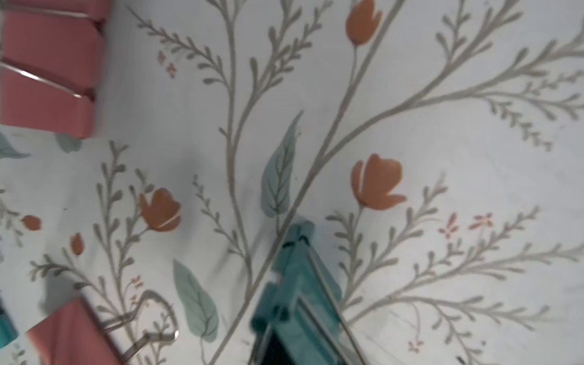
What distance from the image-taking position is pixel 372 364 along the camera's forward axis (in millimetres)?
114

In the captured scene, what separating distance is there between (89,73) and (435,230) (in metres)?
0.119

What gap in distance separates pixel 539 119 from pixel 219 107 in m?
0.087

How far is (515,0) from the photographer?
0.300 ft

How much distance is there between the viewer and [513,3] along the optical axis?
0.300 ft

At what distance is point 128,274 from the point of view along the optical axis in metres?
0.128

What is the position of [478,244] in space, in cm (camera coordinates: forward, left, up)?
(10.2, -5.1, -1.6)

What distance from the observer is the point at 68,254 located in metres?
0.133

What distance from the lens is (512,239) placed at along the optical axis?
10.0 centimetres

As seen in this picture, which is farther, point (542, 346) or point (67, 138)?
point (67, 138)

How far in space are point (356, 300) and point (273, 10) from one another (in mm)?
86

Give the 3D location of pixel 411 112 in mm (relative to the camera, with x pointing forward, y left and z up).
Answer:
(100, -32, 18)

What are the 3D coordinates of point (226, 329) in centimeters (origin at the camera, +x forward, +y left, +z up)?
(12.3, 2.5, -5.0)

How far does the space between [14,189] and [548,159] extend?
0.184 meters

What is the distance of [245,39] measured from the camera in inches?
4.13

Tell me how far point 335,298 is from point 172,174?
0.067 m

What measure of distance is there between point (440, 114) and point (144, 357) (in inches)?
5.29

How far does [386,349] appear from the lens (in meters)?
0.112

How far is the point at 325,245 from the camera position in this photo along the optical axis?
11.1 centimetres
